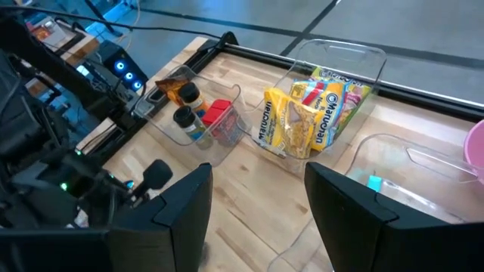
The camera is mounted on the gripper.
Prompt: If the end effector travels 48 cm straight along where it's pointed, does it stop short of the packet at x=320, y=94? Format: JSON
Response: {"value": false}

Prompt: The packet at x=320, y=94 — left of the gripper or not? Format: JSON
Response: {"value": false}

